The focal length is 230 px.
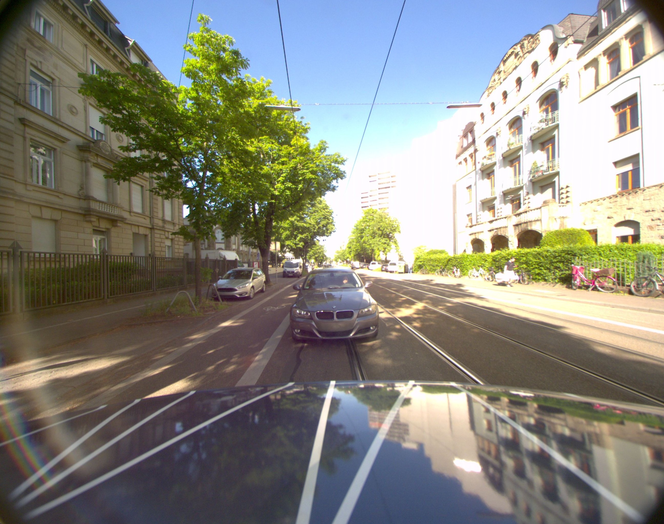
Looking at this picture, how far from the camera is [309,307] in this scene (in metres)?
4.55

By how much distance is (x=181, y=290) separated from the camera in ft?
44.3

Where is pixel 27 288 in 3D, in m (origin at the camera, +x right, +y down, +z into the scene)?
(-9.53, 0.76, 7.25)

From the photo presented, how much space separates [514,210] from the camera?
21.6m

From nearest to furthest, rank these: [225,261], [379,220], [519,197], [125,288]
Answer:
[125,288]
[225,261]
[519,197]
[379,220]

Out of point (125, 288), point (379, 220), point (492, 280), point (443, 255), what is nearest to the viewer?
point (125, 288)

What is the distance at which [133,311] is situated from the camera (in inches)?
331

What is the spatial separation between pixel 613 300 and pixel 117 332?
16154mm

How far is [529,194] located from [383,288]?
1589 centimetres

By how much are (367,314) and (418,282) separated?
52.1 ft

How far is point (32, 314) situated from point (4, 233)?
7367 millimetres

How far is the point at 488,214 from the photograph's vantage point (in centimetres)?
2484

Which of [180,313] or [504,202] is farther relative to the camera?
[504,202]

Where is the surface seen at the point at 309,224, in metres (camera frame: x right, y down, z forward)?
(-3.49, -5.76, 33.80)

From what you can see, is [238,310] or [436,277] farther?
[436,277]

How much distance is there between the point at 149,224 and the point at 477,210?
32855 mm

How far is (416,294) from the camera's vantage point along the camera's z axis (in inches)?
465

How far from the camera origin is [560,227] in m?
16.2

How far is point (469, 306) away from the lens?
857 cm

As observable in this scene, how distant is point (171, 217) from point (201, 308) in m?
18.0

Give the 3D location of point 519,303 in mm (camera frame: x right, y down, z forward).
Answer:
(7144, 1496, 8962)

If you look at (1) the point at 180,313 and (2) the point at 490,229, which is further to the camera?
(2) the point at 490,229

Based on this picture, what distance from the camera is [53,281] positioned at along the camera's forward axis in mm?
8396
